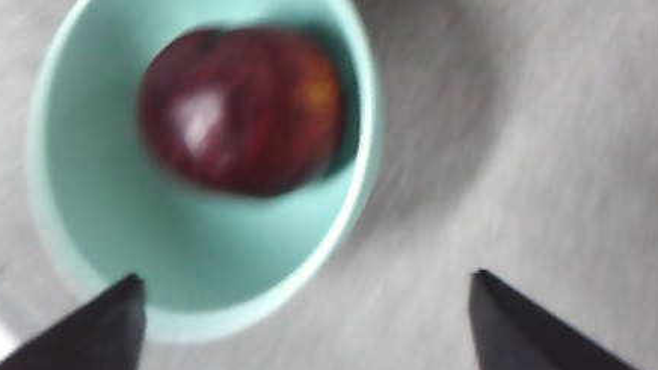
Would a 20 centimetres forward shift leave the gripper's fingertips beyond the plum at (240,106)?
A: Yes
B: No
A: Yes
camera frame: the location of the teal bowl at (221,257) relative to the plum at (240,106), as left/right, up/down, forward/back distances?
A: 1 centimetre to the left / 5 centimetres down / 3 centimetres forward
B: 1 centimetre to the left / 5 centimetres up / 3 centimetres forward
A: 1 centimetre to the left / 5 centimetres down / 3 centimetres forward
